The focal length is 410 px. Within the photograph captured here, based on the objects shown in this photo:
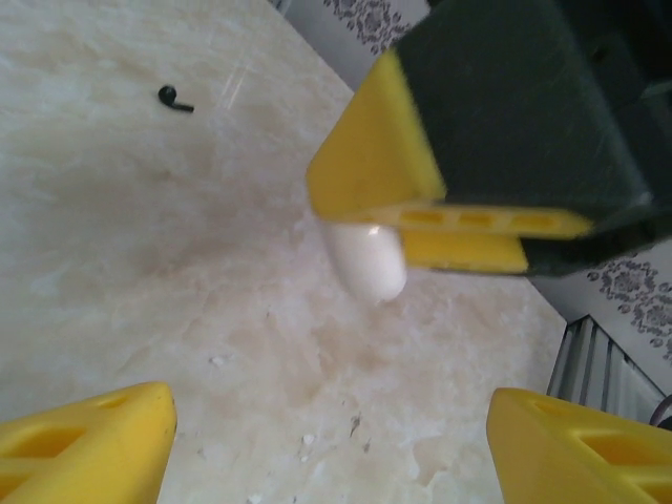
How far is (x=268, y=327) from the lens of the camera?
28.5cm

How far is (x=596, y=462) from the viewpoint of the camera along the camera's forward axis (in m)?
0.063

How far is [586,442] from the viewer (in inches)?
2.80

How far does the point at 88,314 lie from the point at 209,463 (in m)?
0.104

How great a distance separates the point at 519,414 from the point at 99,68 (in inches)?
15.81

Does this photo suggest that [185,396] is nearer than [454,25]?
No

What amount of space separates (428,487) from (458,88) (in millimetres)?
277

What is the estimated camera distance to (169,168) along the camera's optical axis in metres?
0.323

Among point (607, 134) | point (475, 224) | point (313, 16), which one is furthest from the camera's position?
point (313, 16)

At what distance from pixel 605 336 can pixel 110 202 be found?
646mm

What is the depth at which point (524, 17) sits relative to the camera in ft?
0.260

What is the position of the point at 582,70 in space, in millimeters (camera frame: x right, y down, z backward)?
(47, -34, -75)

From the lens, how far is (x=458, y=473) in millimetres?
299

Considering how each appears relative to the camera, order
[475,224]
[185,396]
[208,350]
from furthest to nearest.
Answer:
[208,350] > [185,396] > [475,224]

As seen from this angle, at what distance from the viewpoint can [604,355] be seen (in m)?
0.551

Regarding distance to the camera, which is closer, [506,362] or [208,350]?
[208,350]

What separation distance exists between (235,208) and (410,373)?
0.194m

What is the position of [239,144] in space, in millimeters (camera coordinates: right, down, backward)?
(-84, -105, -390)

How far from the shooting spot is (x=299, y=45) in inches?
24.31

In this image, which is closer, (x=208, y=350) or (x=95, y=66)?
(x=208, y=350)

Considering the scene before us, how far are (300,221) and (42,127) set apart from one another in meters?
0.203

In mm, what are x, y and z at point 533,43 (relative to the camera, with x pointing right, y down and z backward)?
(39, -40, -78)

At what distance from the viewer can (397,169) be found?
0.277 feet
